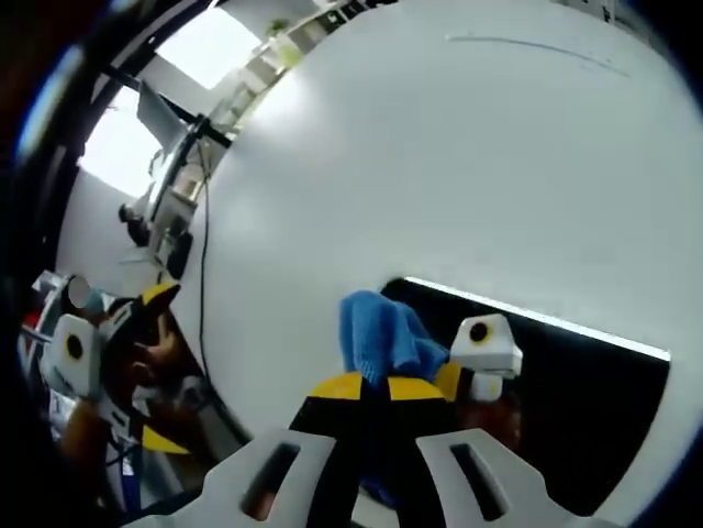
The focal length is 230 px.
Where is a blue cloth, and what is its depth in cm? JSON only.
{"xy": [385, 338], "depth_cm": 10.9}
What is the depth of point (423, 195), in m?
0.158
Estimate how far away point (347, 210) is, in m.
0.187
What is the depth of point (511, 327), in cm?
10.8
